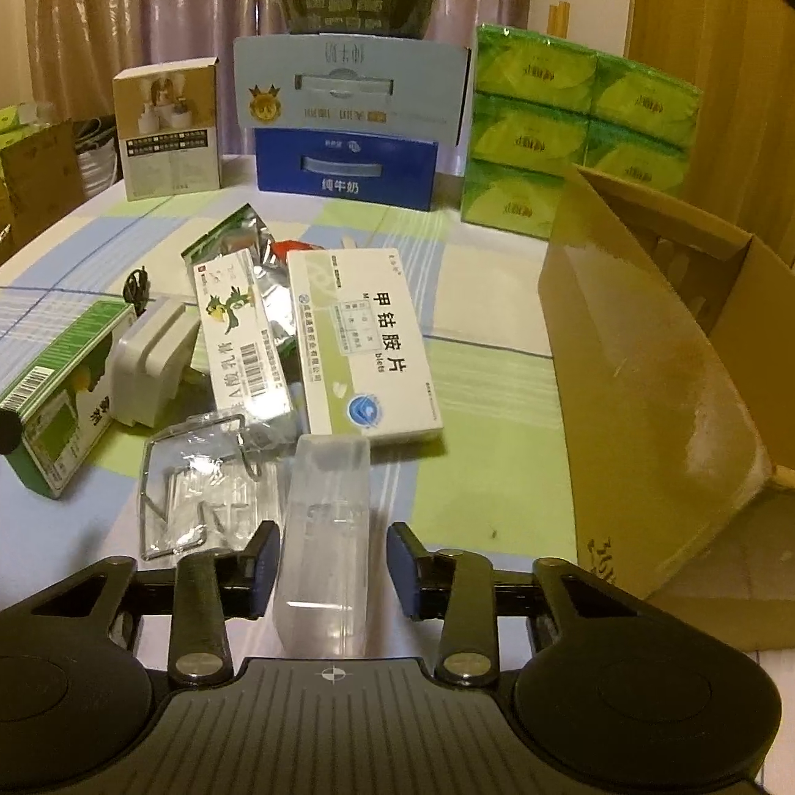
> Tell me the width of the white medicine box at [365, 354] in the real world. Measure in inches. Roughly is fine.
approx. 3 inches
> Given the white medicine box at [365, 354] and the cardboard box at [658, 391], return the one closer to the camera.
the cardboard box
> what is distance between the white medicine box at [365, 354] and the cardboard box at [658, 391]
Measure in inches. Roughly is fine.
approx. 6 inches
